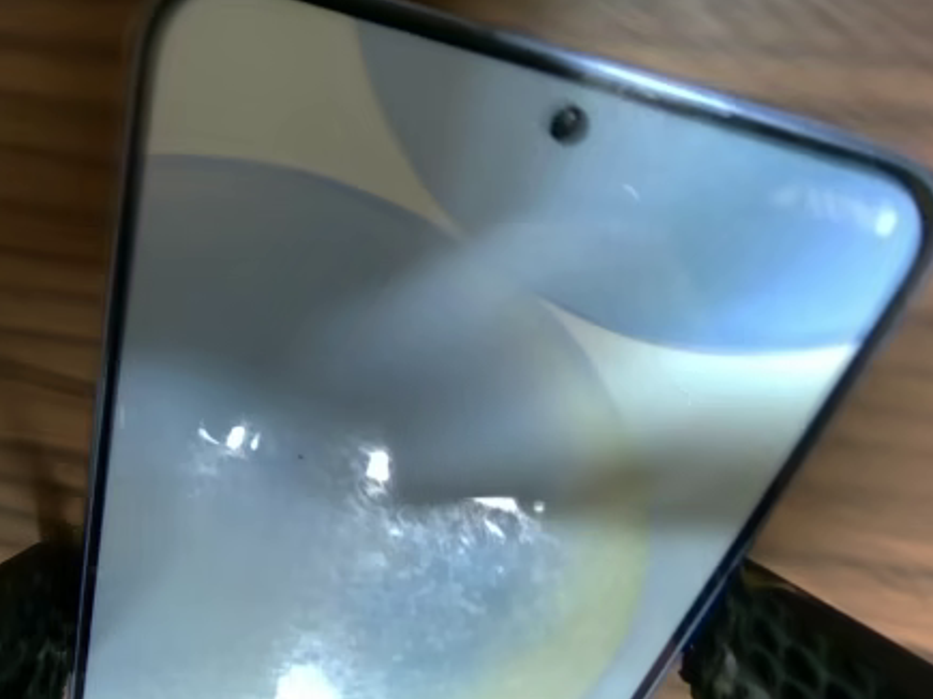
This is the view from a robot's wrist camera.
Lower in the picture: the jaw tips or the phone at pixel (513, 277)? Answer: The jaw tips.
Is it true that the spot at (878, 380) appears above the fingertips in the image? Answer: Yes.
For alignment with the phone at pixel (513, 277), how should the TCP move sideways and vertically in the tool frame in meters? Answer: Right 0.012m / up 0.048m.
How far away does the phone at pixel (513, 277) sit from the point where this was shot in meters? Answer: 0.067m.
